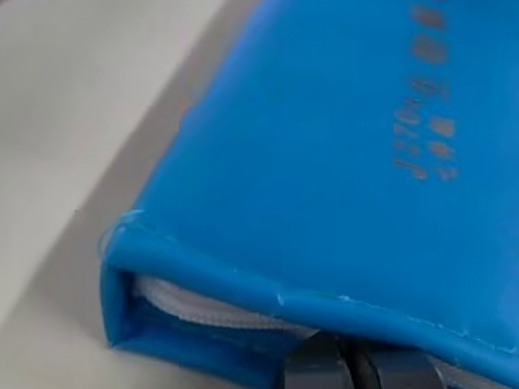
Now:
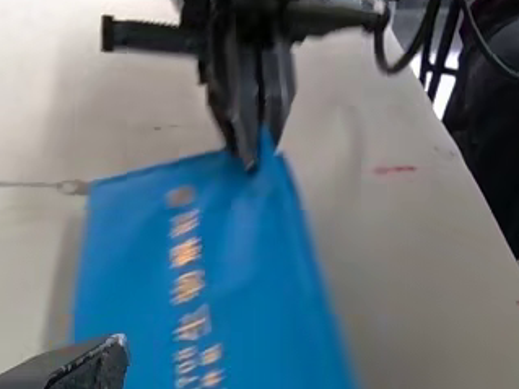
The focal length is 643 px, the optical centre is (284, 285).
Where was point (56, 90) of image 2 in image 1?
out of view
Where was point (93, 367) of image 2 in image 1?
on the gripper
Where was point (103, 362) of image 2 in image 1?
on the gripper
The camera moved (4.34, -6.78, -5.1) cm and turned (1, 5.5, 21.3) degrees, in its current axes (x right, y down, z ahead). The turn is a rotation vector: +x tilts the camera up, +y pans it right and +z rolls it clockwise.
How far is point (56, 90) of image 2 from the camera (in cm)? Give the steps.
Same point in image 1: out of view, so can't triangulate
Depth ≈ 34.7 cm
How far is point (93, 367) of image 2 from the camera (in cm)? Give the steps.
Same point in image 1: it moves with the camera, so can't triangulate
Depth ≈ 8.7 cm
